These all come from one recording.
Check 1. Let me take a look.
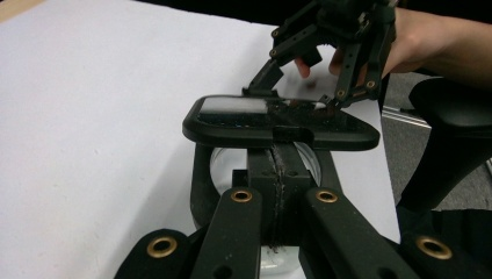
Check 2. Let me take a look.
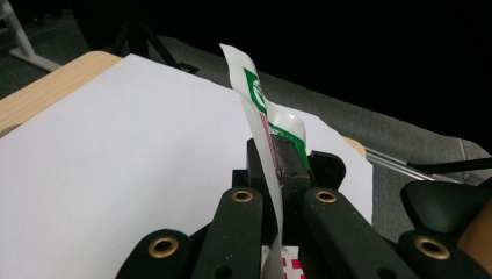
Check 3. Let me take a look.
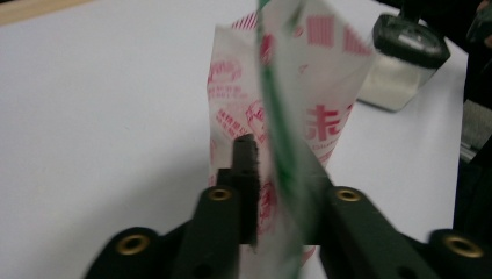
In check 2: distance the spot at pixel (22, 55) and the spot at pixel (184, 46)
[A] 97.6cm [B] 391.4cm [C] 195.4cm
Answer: A
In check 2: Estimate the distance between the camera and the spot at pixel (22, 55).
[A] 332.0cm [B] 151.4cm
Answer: B
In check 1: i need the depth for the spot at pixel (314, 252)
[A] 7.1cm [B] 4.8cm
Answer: A
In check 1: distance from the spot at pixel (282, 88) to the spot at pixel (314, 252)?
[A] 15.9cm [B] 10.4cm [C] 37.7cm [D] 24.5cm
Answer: D
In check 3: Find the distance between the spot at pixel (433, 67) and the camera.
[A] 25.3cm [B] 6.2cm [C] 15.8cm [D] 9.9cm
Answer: A
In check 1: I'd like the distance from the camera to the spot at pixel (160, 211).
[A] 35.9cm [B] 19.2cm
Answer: B
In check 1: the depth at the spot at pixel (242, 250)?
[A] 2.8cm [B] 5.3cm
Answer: B
